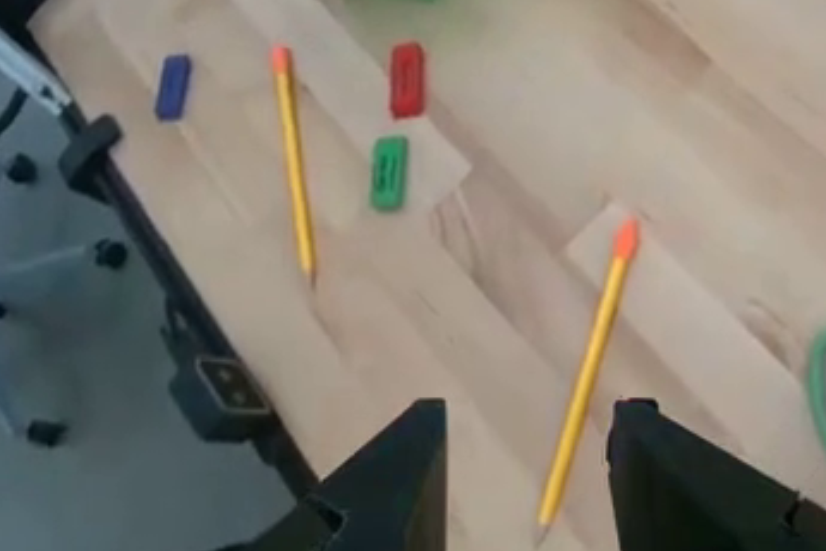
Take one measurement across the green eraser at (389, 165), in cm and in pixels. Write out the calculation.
Real size ≈ 4.8 cm
Edge pixels: (387, 210), (391, 138)
Apparent size = sqrt((391 - 387)^2 + (210 - 138)^2) = 72 px
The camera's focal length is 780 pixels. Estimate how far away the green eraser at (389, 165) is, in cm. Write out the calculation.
Depth = focal length * real size / apparent size = 780 * 4.8 / 72 = 52.0 cm
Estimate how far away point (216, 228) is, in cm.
54.1
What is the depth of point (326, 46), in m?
0.540
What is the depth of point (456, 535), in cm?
43.3
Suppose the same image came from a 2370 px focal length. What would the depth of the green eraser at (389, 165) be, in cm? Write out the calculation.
Depth = focal length * real size / apparent size = 2370 * 4.8 / 72 = 158.0 cm
